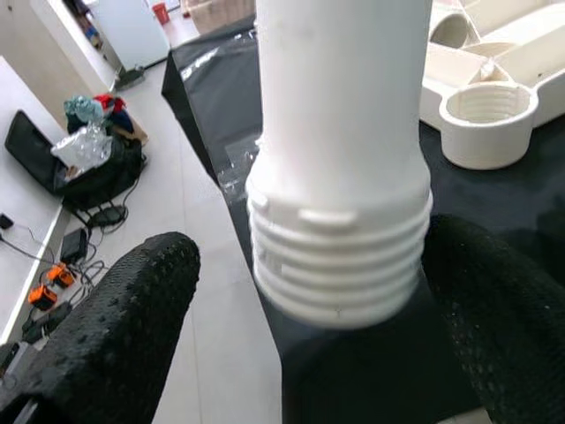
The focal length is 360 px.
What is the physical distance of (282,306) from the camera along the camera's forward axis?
8.8cm

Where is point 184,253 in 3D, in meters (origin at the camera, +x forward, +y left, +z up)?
(0.088, 0.025, -0.010)

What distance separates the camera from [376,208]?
0.231ft

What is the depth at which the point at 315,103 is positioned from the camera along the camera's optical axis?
0.062m

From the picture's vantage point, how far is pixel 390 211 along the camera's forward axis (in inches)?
2.82

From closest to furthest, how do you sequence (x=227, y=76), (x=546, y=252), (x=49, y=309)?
(x=546, y=252), (x=227, y=76), (x=49, y=309)

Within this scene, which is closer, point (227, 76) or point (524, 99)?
point (524, 99)

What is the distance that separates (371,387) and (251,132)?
0.278 m

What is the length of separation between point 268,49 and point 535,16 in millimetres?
446

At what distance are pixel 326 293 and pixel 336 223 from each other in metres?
0.018

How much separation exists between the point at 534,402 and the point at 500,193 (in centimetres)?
18.8

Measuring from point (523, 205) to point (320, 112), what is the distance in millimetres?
197

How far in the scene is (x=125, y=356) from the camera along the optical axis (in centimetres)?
6.1

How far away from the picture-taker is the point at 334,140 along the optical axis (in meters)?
0.064

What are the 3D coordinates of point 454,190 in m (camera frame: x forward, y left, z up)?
(0.235, -0.110, 0.015)

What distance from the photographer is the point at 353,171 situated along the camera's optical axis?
66mm

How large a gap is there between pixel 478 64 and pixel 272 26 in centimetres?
26.6

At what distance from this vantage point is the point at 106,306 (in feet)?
0.208

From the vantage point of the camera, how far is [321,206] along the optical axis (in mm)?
70

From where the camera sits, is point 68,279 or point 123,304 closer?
point 123,304

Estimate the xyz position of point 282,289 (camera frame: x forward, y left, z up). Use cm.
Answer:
(8.5, 0.1, -1.8)

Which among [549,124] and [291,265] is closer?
[291,265]

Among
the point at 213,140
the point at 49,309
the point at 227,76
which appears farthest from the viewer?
the point at 49,309
